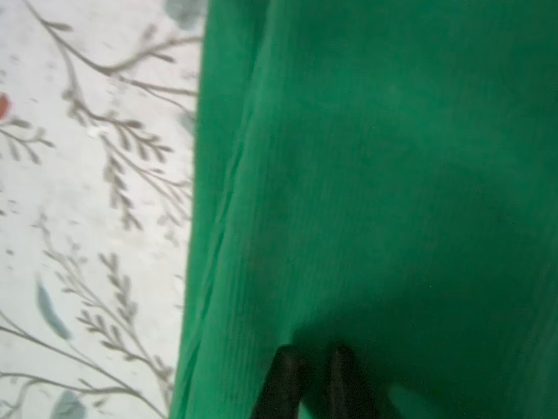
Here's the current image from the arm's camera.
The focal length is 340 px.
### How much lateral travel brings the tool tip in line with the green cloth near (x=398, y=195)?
right 24 mm

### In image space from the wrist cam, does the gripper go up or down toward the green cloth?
up

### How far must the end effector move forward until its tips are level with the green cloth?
18 mm

